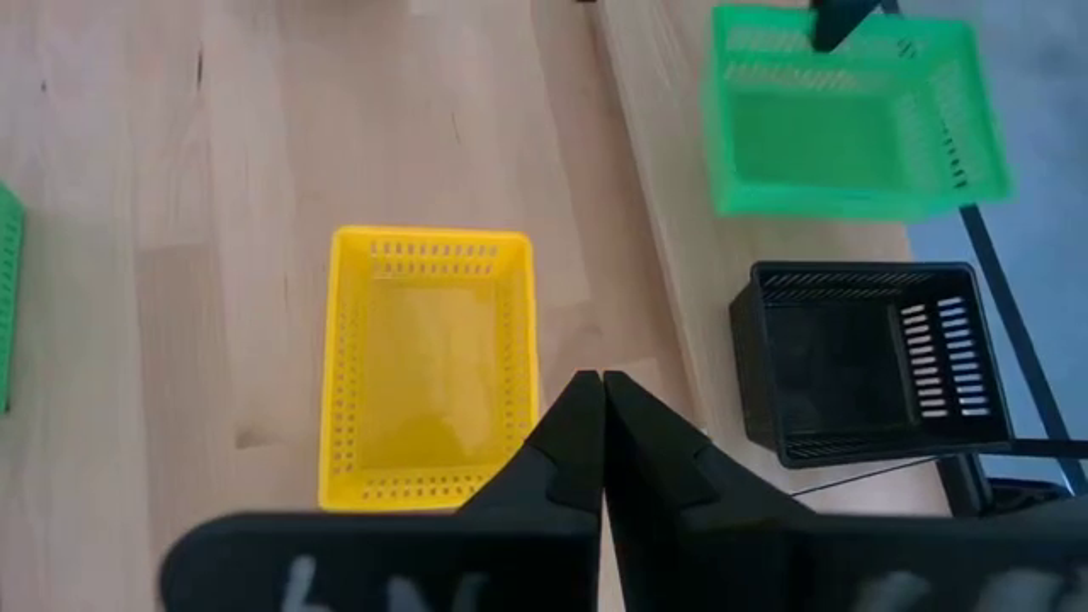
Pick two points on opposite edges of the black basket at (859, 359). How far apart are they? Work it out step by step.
Actual span ≈ 16.1 cm
Edge pixels: (736, 369), (992, 346)
Apparent span = √((992 - 736)² + (369 - 346)²) = 257 px
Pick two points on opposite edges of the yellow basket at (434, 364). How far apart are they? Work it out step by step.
Actual span ≈ 11.6 cm
Edge pixels: (324, 367), (538, 372)
Apparent span = √((538 - 324)² + (372 - 367)²) = 214 px
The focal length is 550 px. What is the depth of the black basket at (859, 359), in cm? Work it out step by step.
Depth = focal length × actual span / apparent span = 550 × 16.1 / 257 = 34.5 cm
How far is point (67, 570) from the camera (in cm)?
29.2
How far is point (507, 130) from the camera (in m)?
0.411
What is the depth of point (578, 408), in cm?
8.3
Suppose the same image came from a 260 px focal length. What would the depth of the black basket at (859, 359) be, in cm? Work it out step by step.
Depth = focal length × actual span / apparent span = 260 × 16.1 / 257 = 16.3 cm
